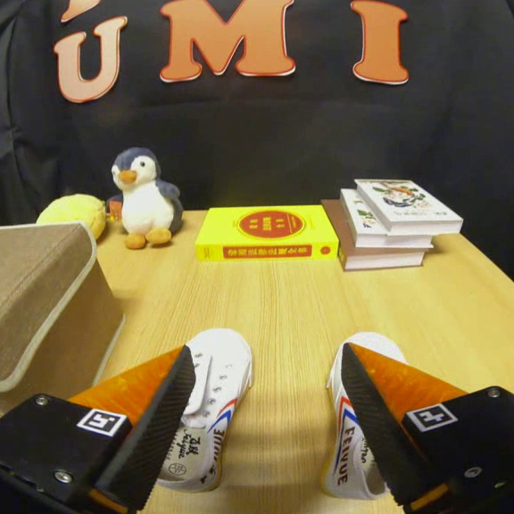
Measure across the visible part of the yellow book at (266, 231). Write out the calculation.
Physical span ≈ 26.4 cm
Edge pixels: (198, 233), (333, 231)
Span in the image = √((333 − 198)² + (233 − 231)²) = 135 px
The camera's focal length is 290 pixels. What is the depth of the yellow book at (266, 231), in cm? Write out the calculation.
Distance from the camera = focal length × physical span / span in the image = 290 × 26.4 / 135 = 56.7 cm
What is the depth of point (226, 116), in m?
0.71
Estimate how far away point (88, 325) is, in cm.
27.3
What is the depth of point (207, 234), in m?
0.56
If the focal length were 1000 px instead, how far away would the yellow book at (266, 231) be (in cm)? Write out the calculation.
Distance from the camera = focal length × physical span / span in the image = 1000 × 26.4 / 135 = 195.6 cm
